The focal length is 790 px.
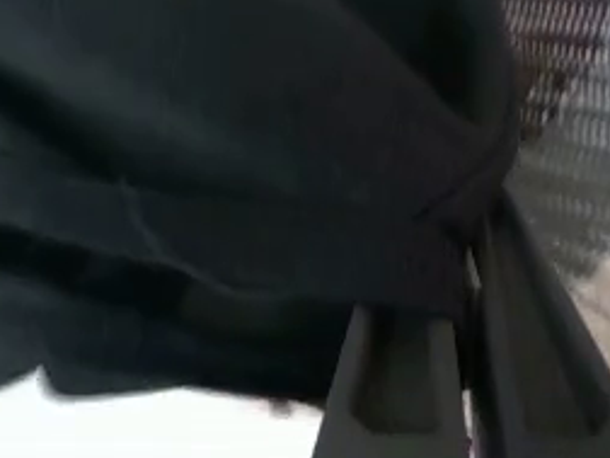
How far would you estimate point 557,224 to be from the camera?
49.4cm

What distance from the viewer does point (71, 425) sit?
68.0cm

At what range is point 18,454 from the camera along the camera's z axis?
668mm

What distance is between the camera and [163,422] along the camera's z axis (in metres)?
0.714

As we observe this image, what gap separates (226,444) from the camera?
743 mm

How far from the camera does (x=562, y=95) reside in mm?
597

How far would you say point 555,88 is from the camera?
1.996 ft
